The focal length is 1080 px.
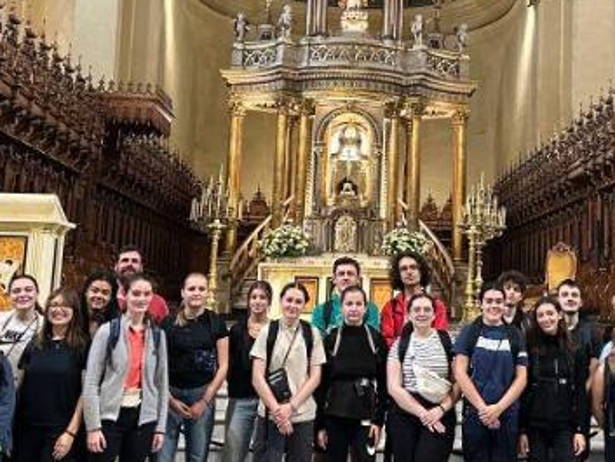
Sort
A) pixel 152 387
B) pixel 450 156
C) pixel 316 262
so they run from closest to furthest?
1. pixel 152 387
2. pixel 316 262
3. pixel 450 156

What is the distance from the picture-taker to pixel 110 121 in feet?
51.7

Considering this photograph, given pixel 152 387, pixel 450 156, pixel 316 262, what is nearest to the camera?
pixel 152 387

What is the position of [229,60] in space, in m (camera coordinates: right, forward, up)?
(-2.15, 30.06, 4.74)

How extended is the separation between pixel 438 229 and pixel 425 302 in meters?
18.4

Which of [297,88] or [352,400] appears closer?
[352,400]

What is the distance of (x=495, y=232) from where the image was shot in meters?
18.9

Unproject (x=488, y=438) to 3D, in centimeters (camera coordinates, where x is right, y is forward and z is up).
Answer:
(86, 514, -98)

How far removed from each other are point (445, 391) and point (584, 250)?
35.3 ft

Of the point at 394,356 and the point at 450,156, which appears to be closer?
the point at 394,356

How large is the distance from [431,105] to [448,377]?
18.2 meters

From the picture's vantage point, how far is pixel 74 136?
1419 cm

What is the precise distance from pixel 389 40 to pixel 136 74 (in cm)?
539

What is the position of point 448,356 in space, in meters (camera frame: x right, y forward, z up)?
(0.68, 5.19, -0.60)

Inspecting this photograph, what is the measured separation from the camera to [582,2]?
66.0 ft

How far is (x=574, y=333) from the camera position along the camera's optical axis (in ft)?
17.5

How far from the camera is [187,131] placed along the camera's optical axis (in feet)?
94.2

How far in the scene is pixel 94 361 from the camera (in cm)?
484

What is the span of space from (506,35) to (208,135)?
8496mm

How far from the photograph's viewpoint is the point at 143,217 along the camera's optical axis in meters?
19.4

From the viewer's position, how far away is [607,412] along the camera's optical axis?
502 centimetres

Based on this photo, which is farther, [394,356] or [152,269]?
[152,269]

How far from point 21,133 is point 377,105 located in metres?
11.0
